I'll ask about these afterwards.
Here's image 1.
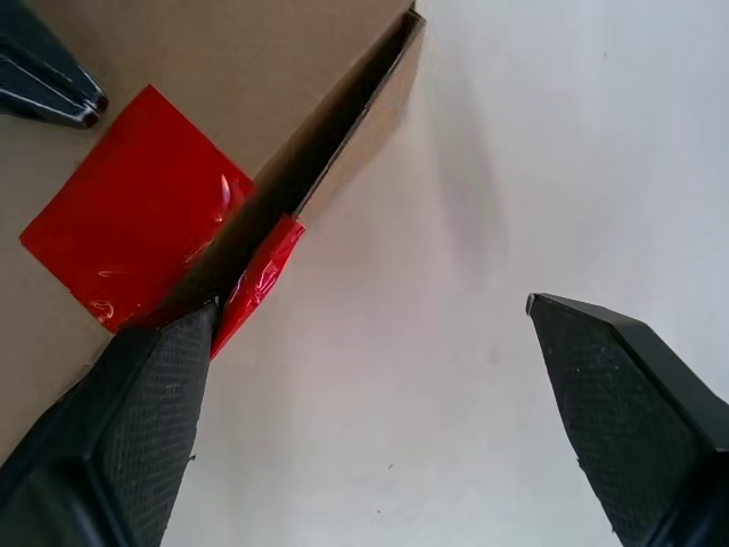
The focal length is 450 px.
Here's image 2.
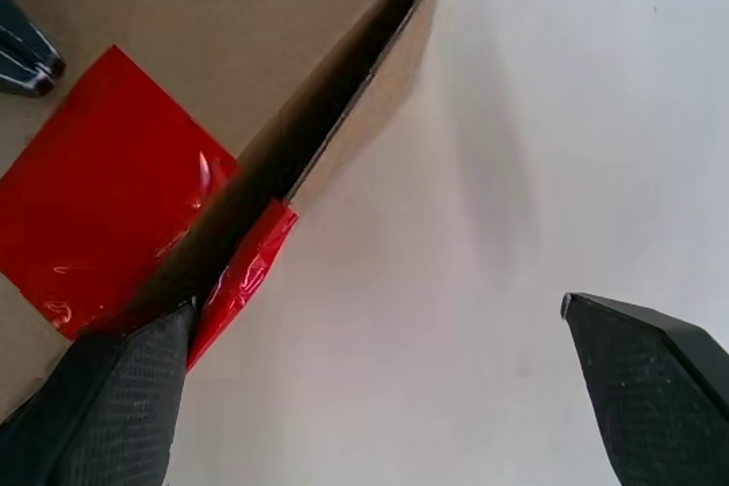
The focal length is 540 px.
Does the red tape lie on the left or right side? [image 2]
left
